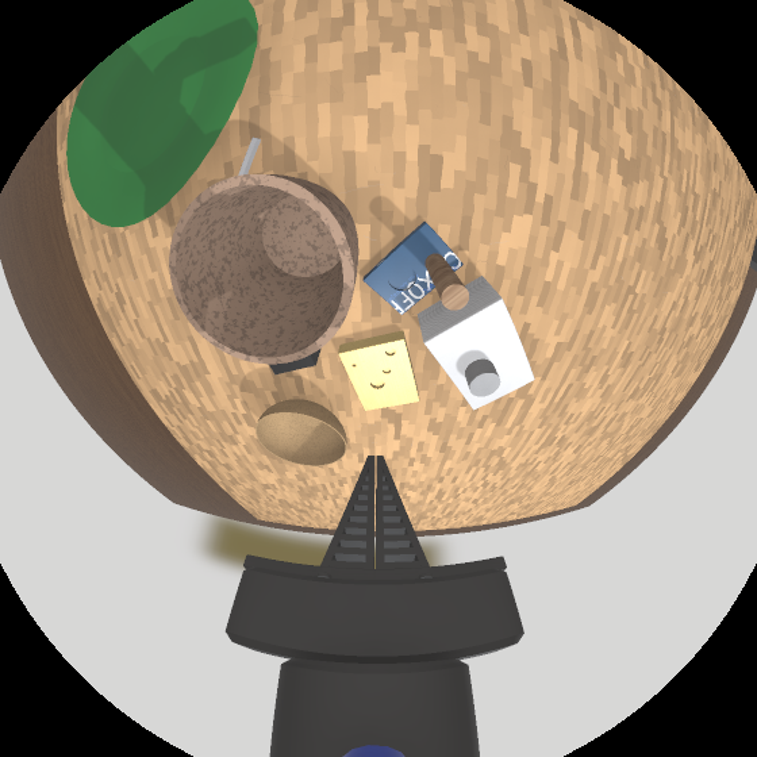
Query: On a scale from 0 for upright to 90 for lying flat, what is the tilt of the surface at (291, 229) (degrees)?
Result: 90
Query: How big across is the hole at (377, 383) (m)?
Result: 0.014
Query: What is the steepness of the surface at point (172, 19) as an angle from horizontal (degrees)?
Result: 18
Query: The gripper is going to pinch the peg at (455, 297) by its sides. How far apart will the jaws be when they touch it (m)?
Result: 0.016
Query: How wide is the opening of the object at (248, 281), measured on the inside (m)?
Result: 0.085
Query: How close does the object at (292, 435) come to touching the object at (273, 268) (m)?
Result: 0.108
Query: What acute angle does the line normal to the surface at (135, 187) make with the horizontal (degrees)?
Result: 72
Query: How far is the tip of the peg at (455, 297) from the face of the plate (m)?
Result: 0.063
